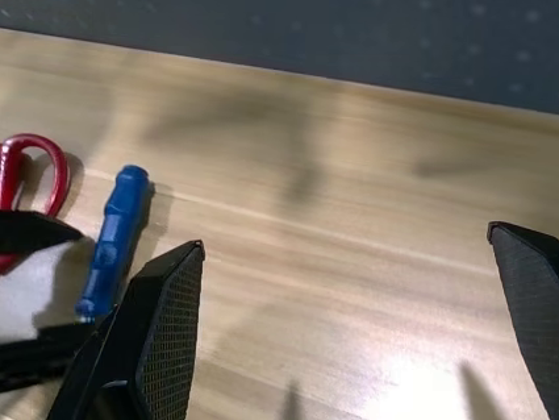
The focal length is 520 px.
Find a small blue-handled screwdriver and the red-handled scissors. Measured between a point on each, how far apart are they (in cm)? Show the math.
Small blue-handled screwdriver: at (125, 203), depth: about 25.4 cm
Red-handled scissors: at (3, 190), depth: about 28.0 cm
Offset in the image plane: about 7.7 cm
Depth offset = 28.0 - 25.4 = 2.6 cm
Distance = sqrt(offset in the image plane^2 + depth offset^2) = sqrt(7.7^2 + 2.6^2) = 8.1 cm
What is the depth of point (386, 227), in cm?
23.4
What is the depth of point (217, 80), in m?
0.302
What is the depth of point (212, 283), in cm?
23.3
